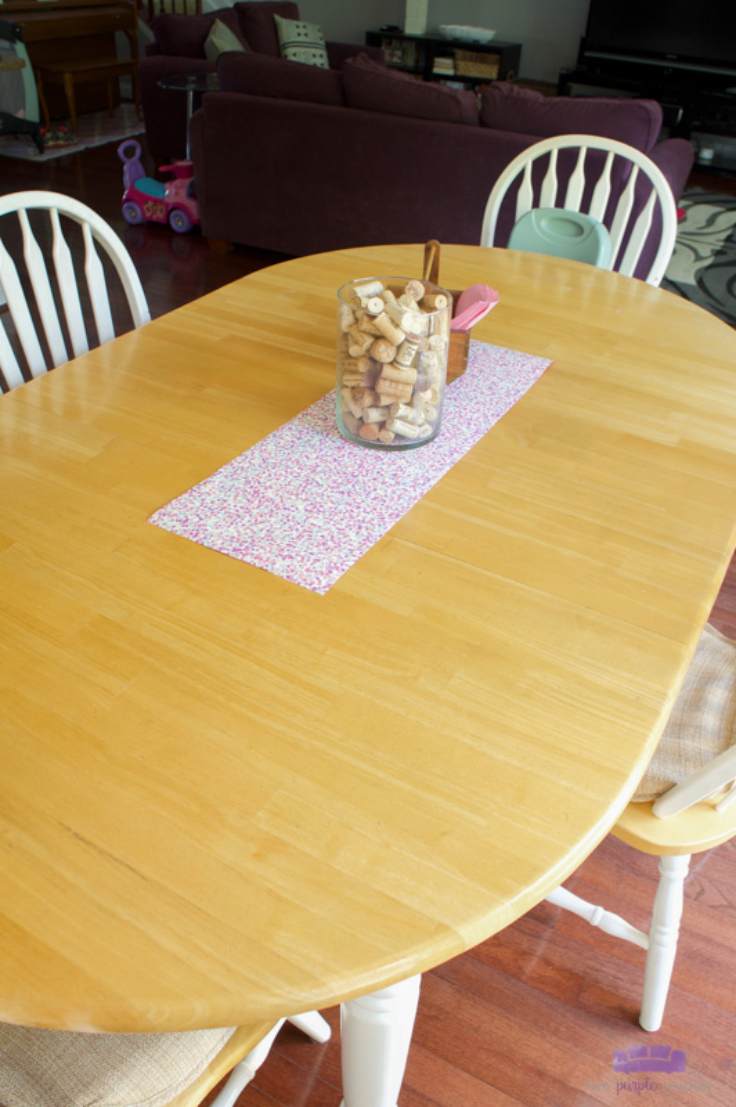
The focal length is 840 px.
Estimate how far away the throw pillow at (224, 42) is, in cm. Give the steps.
Opposite edges: (206, 57), (243, 46)
Real size ~ 22.9 cm
Size in the image = sqrt((243 - 206)**2 + (57 - 46)**2) = 39 px
Depth = focal length * real size / size in the image = 840 * 22.9 / 39 = 493.2 cm
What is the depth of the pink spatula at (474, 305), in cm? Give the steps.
Opposite edges: (493, 288), (451, 330)
Real size ~ 9.4 cm
Size in the image = sqrt((493 - 451)**2 + (330 - 288)**2) = 59 px
Depth = focal length * real size / size in the image = 840 * 9.4 / 59 = 133.8 cm
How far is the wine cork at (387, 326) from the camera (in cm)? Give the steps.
Opposite edges: (376, 316), (401, 343)
Real size ~ 4.6 cm
Size in the image = sqrt((401 - 376)**2 + (343 - 316)**2) = 37 px
Depth = focal length * real size / size in the image = 840 * 4.6 / 37 = 104.4 cm
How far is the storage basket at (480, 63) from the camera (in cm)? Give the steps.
Opposite edges: (454, 62), (499, 67)
Real size ~ 36.1 cm
Size in the image = sqrt((499 - 454)**2 + (67 - 62)**2) = 45 px
Depth = focal length * real size / size in the image = 840 * 36.1 / 45 = 673.9 cm
